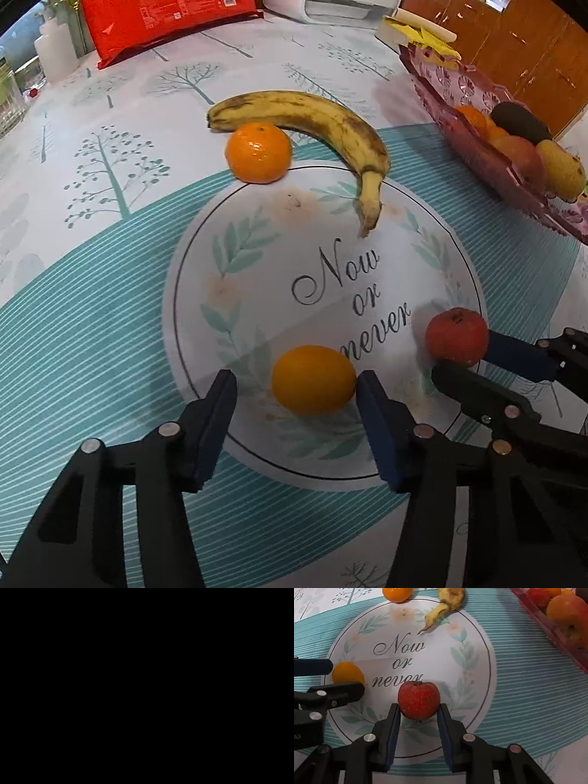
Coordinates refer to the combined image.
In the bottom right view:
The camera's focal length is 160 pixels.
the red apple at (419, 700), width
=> 1.2 inches
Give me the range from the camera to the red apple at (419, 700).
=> 4.2 inches
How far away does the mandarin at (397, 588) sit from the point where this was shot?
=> 7.2 inches
